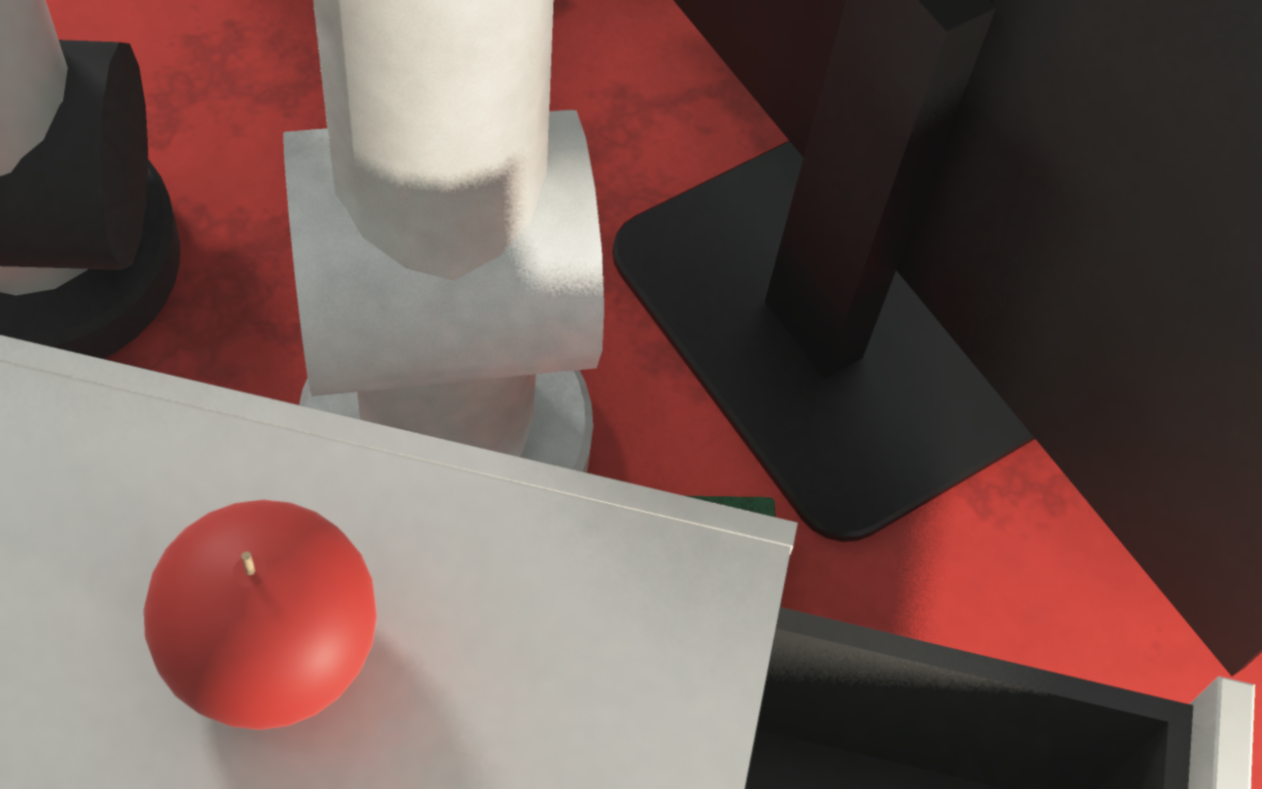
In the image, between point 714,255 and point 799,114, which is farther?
point 714,255

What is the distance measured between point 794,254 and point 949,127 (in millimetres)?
145

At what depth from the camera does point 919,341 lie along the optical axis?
0.933m

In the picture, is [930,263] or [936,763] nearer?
[936,763]

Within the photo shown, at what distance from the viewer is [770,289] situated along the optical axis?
3.032 feet

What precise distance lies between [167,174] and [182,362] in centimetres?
12.0

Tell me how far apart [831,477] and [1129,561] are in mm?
156

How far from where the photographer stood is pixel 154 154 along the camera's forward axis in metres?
0.965

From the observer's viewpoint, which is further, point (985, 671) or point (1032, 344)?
point (1032, 344)

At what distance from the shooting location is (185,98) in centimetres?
98.6

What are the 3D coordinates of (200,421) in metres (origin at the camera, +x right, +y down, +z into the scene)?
(-0.140, 0.009, 0.575)

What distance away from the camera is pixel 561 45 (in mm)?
1026

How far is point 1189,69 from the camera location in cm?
61.5

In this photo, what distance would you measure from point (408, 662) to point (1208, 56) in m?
0.338

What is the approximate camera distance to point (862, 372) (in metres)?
0.921

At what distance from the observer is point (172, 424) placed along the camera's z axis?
0.573 m

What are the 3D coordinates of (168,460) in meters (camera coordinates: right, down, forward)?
(-0.149, 0.021, 0.567)
